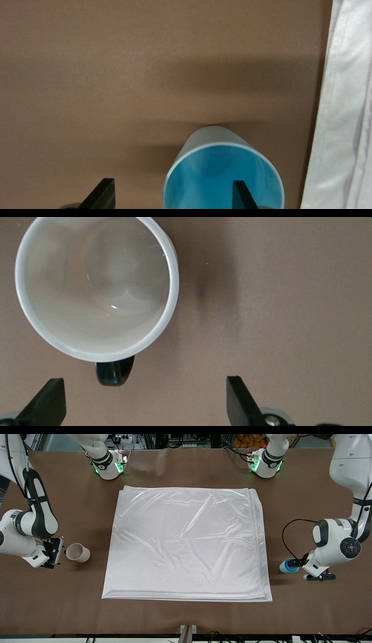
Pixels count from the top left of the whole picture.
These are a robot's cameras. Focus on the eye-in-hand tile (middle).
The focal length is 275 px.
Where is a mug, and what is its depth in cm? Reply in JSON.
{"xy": [97, 277], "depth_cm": 24.2}
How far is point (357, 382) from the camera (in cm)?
23.6
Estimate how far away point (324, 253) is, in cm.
22.3
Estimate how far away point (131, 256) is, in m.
0.237
